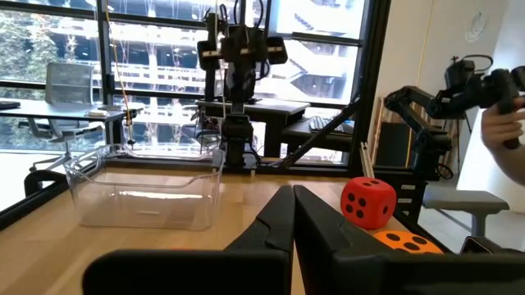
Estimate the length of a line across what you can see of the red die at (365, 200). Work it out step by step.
Actual size: about 10.6 cm
Opposite edges: (343, 188), (392, 215)
Size in the image = sqrt((392 - 343)^2 + (215 - 188)^2) = 56 px
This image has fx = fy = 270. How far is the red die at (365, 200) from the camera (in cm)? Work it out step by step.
Depth = focal length * actual size / size in the image = 270 * 10.6 / 56 = 51.1 cm
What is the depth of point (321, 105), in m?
3.384
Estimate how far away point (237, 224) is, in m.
0.506
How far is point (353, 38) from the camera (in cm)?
320.1
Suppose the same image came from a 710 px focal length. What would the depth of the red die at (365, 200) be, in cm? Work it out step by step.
Depth = focal length * actual size / size in the image = 710 * 10.6 / 56 = 134.4 cm
